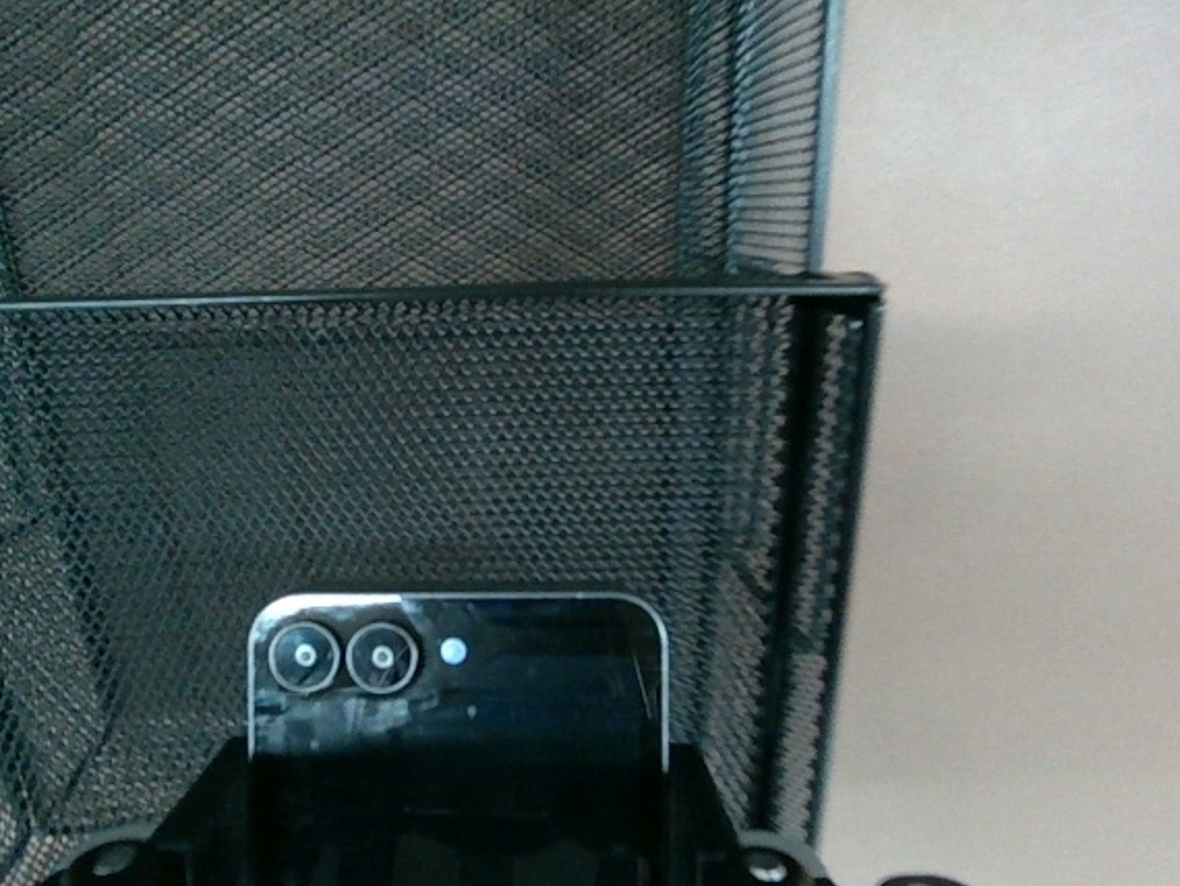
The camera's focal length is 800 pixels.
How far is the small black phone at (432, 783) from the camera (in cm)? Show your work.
Real span ≈ 7.2 cm
Edge pixels: (253, 783), (663, 783)
Span in the image = 663 − 253 = 410 px
Distance = focal length × real span ÷ span in the image = 800 × 7.2 ÷ 410 = 14.0 cm
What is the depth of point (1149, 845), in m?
0.396
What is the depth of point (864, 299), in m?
0.150
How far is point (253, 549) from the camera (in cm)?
31.7
